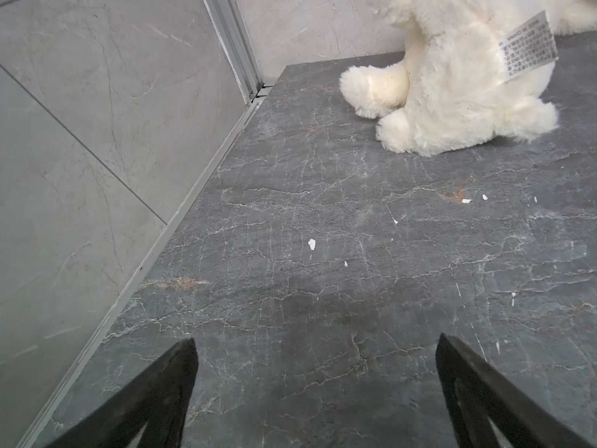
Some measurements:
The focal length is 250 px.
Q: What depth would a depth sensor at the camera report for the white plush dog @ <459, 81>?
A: 16.8 cm
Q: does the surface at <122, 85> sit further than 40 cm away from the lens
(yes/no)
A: No
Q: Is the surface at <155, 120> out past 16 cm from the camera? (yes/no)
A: Yes
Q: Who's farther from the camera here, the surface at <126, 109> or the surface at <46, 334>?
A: The surface at <126, 109>
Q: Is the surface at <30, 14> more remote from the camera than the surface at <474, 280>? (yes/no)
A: Yes
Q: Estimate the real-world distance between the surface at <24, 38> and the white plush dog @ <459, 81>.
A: 34.7 cm
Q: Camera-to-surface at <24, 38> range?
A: 21.8 cm
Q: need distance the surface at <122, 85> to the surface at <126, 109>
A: 2.4 cm
